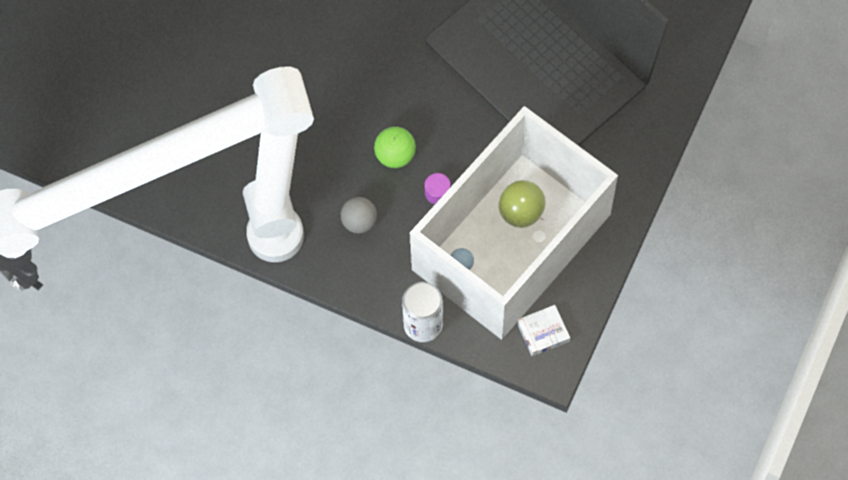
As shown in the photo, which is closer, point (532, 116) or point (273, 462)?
point (532, 116)

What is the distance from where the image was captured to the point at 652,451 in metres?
4.22

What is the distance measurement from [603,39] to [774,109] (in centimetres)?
93.8

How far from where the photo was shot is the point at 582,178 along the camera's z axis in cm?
351.7

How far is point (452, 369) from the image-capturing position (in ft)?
14.07

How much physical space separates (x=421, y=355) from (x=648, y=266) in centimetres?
52.1

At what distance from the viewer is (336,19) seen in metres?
3.74

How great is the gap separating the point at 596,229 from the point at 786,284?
3.004 ft

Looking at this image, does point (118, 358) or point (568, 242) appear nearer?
point (568, 242)

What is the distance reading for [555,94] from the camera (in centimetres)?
366.2

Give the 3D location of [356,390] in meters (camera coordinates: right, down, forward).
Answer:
(-0.140, 0.313, 4.273)

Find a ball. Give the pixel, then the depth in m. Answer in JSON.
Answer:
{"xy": [358, 215], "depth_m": 3.527}

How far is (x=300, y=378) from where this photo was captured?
428.5 centimetres

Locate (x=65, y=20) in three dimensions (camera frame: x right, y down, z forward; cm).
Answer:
(-65.3, -40.0, 374.4)

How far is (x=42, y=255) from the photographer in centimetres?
439.6

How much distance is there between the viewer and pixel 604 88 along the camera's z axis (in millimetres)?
3664

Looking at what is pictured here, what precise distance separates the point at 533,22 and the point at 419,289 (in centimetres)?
60.2

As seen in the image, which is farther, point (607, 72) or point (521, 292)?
point (607, 72)
